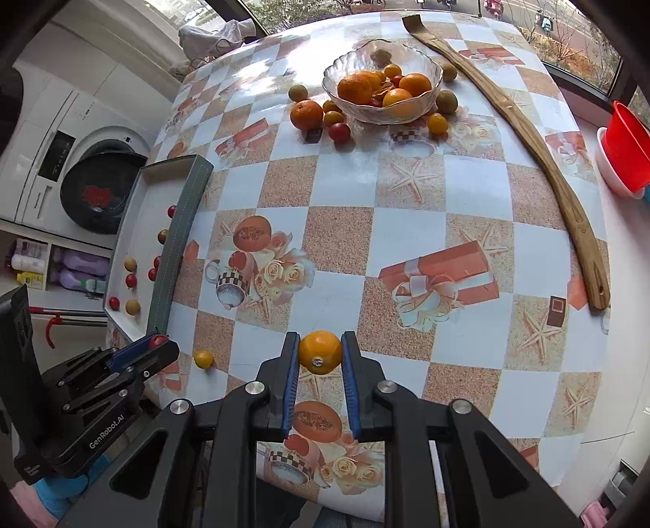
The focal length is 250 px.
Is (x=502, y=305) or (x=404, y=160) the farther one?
(x=404, y=160)

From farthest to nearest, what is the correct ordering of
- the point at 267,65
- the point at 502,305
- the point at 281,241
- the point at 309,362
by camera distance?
the point at 267,65, the point at 281,241, the point at 502,305, the point at 309,362

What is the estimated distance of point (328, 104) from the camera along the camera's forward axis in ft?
0.769

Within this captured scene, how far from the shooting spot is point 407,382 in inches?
7.27

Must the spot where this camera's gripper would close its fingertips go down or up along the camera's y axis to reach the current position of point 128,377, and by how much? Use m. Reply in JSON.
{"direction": "down", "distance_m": 0.031}

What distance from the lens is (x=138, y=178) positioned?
36.9cm

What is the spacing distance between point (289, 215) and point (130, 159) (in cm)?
68.5

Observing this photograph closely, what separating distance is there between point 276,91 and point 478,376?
435 millimetres

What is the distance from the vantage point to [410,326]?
0.192 meters

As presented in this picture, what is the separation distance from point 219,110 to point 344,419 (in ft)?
1.617

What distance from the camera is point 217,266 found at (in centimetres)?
28.0

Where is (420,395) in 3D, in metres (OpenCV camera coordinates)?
(0.084, 0.098, 0.179)

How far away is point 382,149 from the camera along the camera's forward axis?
0.735ft

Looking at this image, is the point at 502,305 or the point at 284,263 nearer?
the point at 502,305

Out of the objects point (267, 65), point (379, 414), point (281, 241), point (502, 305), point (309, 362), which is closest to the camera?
point (379, 414)

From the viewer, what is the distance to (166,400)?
11.12 inches

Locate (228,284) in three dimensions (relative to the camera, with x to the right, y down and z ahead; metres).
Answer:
(-0.103, 0.008, 0.270)

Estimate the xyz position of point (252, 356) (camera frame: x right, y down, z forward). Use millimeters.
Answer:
(-69, 82, 244)

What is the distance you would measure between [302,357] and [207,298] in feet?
0.709

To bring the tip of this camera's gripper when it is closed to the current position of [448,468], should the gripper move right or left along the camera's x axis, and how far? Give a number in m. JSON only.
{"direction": "right", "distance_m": 0.034}

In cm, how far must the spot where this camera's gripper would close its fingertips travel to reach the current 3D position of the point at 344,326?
8.6

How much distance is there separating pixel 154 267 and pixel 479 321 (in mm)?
423

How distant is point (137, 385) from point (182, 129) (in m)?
0.487

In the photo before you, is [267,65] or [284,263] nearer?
[284,263]

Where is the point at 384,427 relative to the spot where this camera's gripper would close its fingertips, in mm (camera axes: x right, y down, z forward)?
(18, 6, -69)

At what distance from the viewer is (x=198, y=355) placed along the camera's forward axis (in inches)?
9.90

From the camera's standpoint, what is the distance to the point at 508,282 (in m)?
0.164
